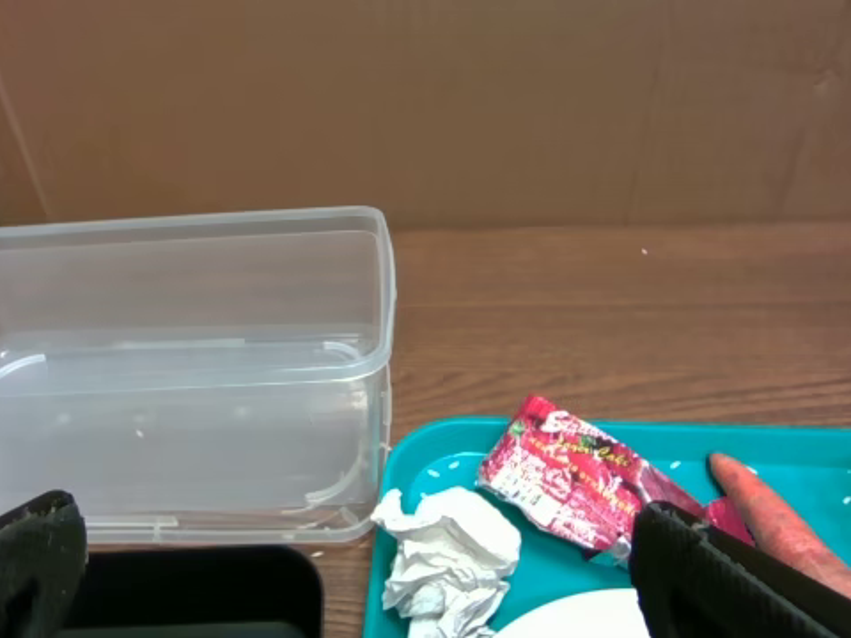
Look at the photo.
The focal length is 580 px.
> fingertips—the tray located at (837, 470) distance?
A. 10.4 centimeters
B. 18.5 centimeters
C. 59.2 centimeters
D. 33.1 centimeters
D
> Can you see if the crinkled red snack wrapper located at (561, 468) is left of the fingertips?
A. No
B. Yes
A
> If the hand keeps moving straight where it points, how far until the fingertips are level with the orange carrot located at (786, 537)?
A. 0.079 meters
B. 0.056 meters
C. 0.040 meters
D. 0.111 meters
D
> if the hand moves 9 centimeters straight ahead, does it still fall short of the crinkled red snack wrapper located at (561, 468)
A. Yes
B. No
A
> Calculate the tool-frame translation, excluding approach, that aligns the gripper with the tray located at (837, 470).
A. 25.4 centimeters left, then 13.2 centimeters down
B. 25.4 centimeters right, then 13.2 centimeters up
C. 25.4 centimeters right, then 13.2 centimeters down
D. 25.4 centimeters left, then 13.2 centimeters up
C
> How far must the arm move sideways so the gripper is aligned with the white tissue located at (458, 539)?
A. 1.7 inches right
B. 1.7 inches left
A
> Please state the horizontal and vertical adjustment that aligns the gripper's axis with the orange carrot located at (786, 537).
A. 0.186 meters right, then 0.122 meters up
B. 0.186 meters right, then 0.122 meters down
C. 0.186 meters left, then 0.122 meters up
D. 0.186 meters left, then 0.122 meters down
B
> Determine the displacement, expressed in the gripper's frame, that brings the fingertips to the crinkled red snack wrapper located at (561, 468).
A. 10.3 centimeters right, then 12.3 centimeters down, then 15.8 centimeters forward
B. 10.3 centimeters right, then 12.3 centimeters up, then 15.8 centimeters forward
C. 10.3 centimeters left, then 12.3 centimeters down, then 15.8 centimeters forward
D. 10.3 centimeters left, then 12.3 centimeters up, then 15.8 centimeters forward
A
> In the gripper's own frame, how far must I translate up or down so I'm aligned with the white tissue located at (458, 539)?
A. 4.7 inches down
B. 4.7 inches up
A
